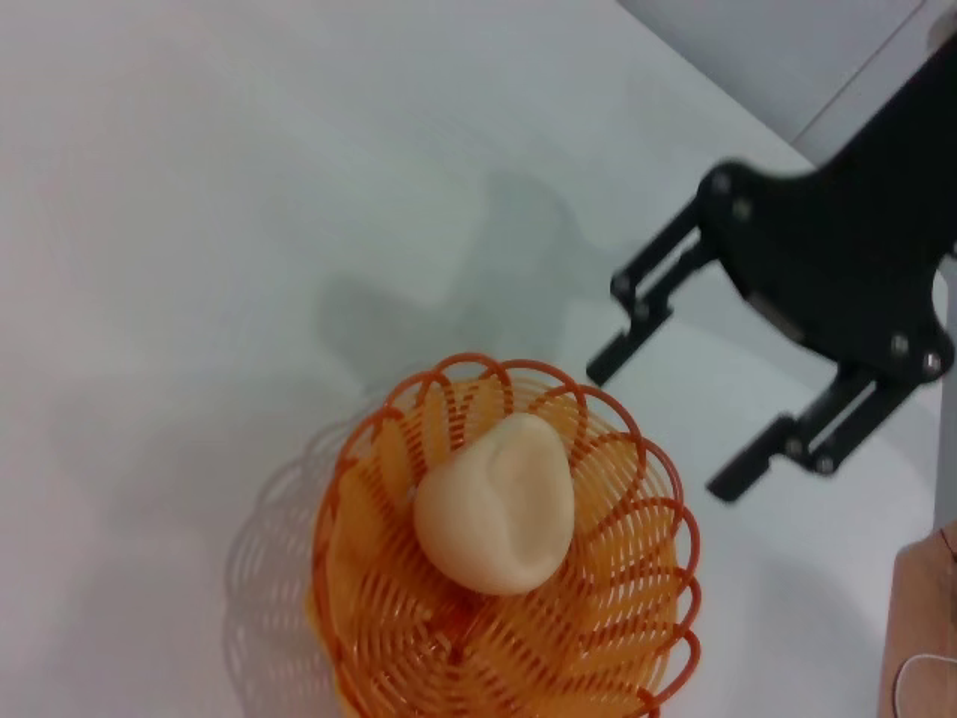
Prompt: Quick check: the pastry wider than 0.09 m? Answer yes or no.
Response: no

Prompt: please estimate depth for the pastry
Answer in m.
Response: 0.316 m

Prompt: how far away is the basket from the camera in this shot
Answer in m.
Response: 0.328 m

